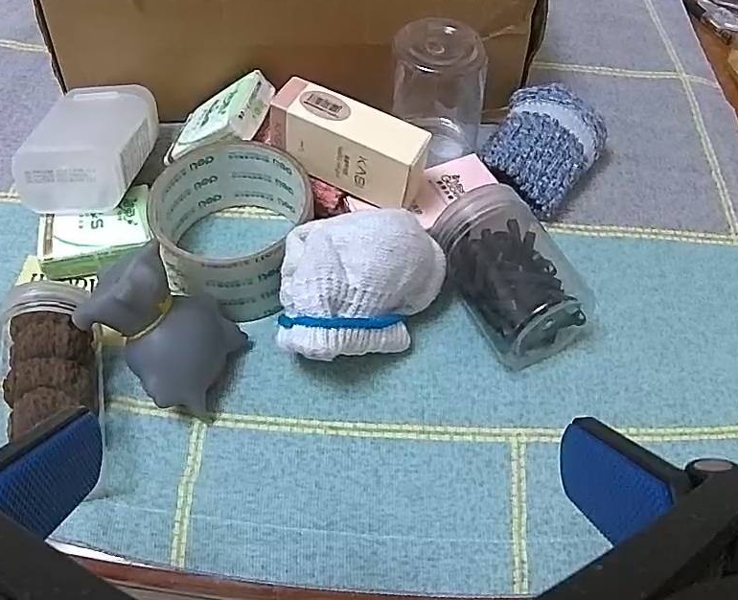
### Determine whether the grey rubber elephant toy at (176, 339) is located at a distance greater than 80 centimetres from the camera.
Nope

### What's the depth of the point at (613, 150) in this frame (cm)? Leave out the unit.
43.3

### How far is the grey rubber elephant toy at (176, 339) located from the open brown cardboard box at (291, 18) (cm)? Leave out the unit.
18.7

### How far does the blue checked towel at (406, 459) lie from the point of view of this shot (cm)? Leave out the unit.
31.7

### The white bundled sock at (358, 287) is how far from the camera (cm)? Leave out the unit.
30.5

